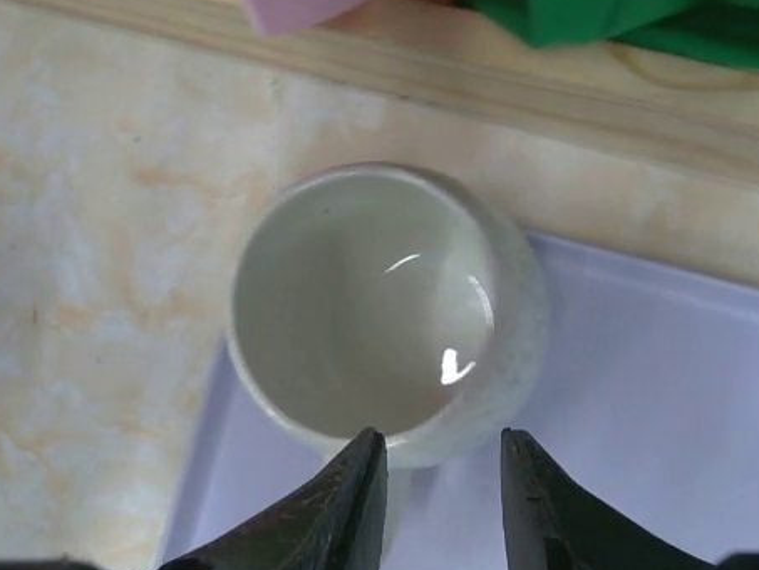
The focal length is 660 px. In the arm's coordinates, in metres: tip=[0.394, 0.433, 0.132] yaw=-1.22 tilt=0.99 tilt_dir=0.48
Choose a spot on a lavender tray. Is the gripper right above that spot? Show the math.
Lavender tray: at (731, 418)
Where the gripper would land: (467, 442)
Offset right in the picture ≈ 0.086 m
Offset up in the picture ≈ 0.008 m
Picture right, in the arm's axes = (cos(yaw), sin(yaw)) = (cos(-1.22), sin(-1.22)) = (0.344, -0.939)
Picture up, in the arm's axes = (-sin(yaw), cos(yaw)) = (0.939, 0.344)
Move = offset right * picture right + offset up * picture up = 0.086 * (0.344, -0.939) + 0.008 * (0.939, 0.344) = (0.037, -0.078) m
Goal = tip + move = (0.394, 0.433) + (0.037, -0.078) = (0.431, 0.355) m
Distance to move = sqrt(0.037^2 + (-0.078)^2) = 0.086 m
Lined up (within 0.02 m)? 0.086 >= 0.02, so no
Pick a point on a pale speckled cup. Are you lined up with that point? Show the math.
Pale speckled cup: at (371, 300)
Where the gripper would land: (467, 442)
Offset right in the picture ≈ -0.038 m
Offset up in the picture ≈ 0.046 m
Picture right, in the arm's axes = (cos(yaw), sin(yaw)) = (cos(-1.22), sin(-1.22)) = (0.344, -0.939)
Picture up, in the arm's axes = (-sin(yaw), cos(yaw)) = (0.939, 0.344)
Move = offset right * picture right + offset up * picture up = -0.038 * (0.344, -0.939) + 0.046 * (0.939, 0.344) = (0.030, 0.052) m
Goal = tip + move = (0.394, 0.433) + (0.030, 0.052) = (0.424, 0.485) m
Distance to move = sqrt(0.030^2 + 0.052^2) = 0.060 m
Lined up (within 0.02 m)? 0.060 >= 0.02, so no
